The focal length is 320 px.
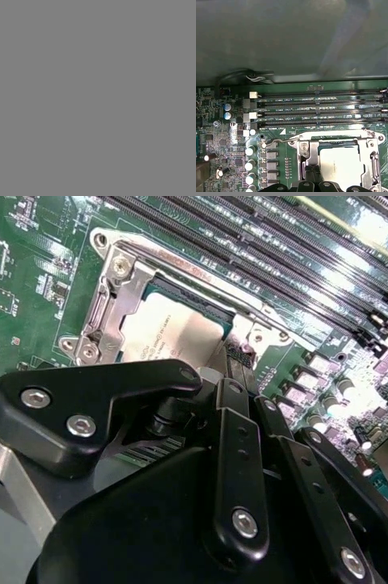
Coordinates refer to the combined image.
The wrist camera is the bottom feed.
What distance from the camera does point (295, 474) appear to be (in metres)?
0.087

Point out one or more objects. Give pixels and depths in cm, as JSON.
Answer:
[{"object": "chip", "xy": [170, 329], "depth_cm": 14.9}]

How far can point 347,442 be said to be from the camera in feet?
0.608

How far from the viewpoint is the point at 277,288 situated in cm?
14.2

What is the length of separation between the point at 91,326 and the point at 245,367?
7.5 cm

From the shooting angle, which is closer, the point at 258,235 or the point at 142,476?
the point at 142,476

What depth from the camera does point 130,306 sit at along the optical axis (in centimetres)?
14.5

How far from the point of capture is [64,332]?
163mm

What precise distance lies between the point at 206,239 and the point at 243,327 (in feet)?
0.134

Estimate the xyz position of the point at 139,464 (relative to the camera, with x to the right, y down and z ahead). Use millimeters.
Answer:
(-35, 48, 207)

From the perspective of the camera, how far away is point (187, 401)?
110 mm

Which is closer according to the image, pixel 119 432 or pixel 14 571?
pixel 119 432

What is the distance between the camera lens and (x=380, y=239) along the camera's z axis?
12.8 centimetres

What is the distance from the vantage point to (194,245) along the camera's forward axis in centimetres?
13.5

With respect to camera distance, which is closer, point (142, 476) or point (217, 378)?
point (142, 476)

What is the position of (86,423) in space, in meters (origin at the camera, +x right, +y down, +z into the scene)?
(-0.025, 0.008, 0.076)

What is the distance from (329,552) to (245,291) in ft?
0.363

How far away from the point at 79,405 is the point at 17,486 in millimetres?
23
